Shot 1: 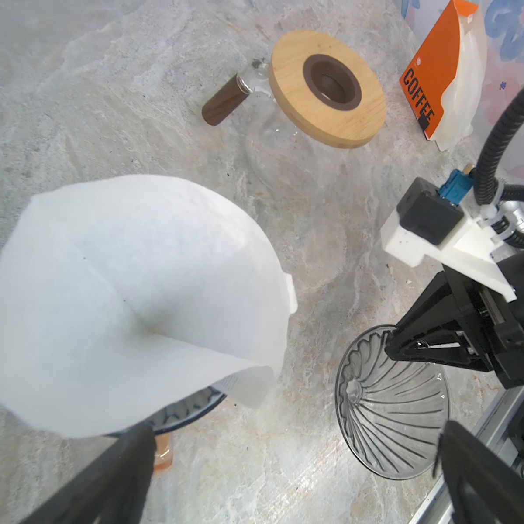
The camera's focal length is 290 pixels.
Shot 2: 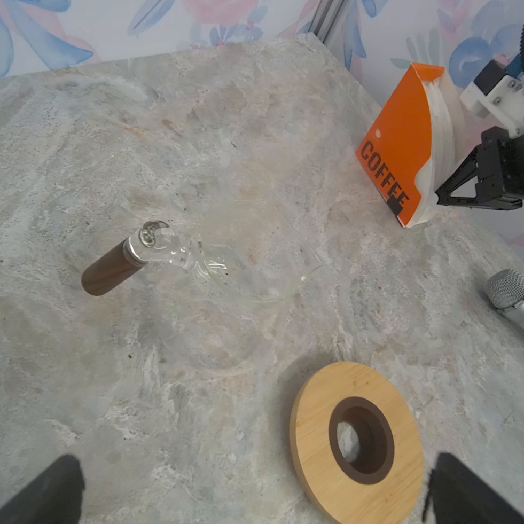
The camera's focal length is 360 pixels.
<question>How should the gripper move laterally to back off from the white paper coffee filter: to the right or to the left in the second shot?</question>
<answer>left</answer>
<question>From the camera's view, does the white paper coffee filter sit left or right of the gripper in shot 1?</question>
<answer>left</answer>
